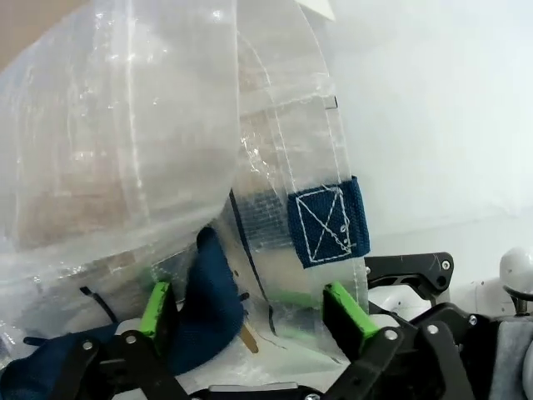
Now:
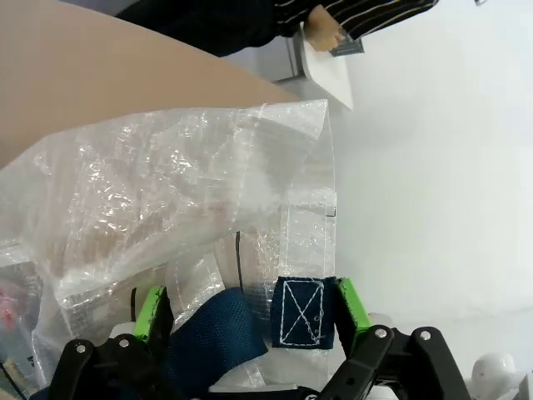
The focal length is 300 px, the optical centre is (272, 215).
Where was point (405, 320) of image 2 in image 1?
[426, 225]
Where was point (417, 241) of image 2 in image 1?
[425, 143]
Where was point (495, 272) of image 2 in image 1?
[508, 167]
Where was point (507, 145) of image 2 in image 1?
[500, 37]
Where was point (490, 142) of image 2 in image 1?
[482, 36]
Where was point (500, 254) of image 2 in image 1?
[511, 148]
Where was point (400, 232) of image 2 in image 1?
[407, 136]
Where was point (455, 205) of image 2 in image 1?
[458, 102]
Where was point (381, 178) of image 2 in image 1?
[377, 85]
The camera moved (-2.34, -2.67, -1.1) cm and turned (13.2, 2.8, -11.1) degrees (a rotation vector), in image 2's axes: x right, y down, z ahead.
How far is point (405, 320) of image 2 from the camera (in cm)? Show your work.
In image 1: (426, 225)
Lens distortion: too large to triangulate
Depth by eye ≈ 135.4 cm
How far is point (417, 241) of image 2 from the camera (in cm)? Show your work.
In image 1: (425, 143)
Lens distortion: too large to triangulate
Depth by eye ≈ 130.9 cm
